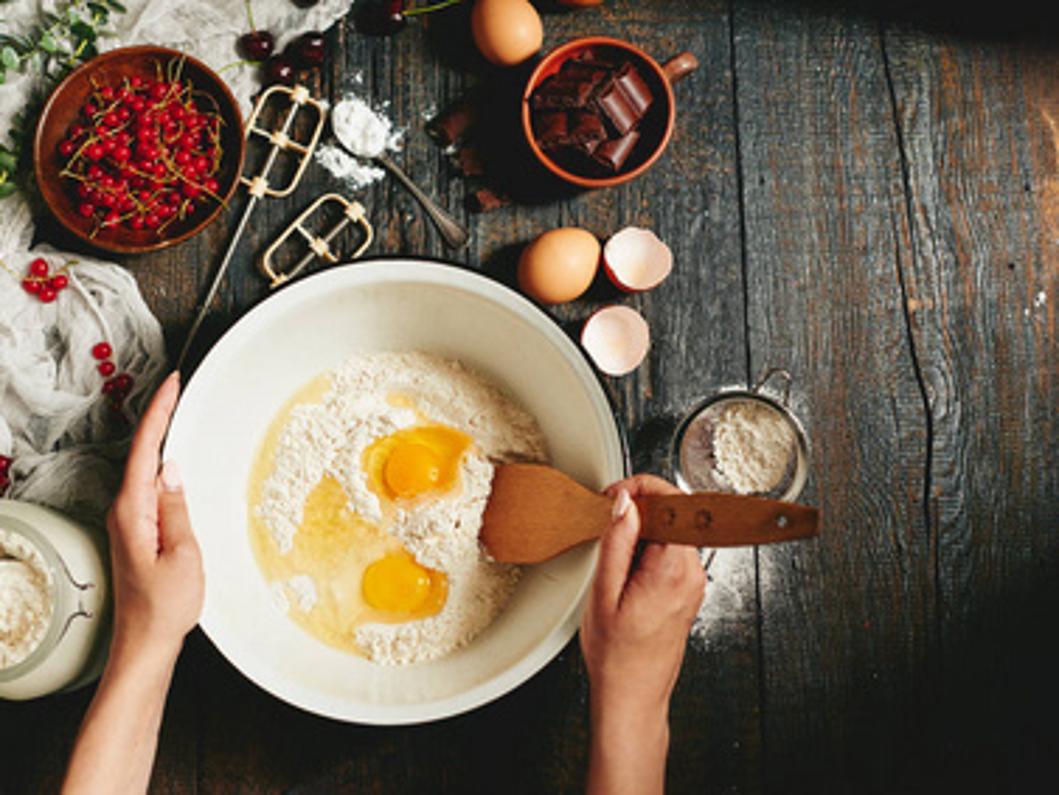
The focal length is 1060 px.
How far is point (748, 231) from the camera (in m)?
0.774
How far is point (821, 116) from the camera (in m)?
0.781
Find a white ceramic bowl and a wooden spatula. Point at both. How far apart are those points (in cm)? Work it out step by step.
White ceramic bowl: at (324, 344), depth: about 73.3 cm
Wooden spatula: at (585, 515), depth: about 66.2 cm
Difference across the image: about 20.2 cm
Depth difference = 73.3 - 66.2 = 7.1 cm
Straight-line distance = sqrt(difference across the image^2 + depth difference^2) = sqrt(20.2^2 + 7.1^2) = 21.4 cm
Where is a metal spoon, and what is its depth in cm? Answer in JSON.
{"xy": [414, 189], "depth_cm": 76.6}
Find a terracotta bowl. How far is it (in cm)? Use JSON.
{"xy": [71, 113], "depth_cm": 74.9}
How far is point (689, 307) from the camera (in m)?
0.769
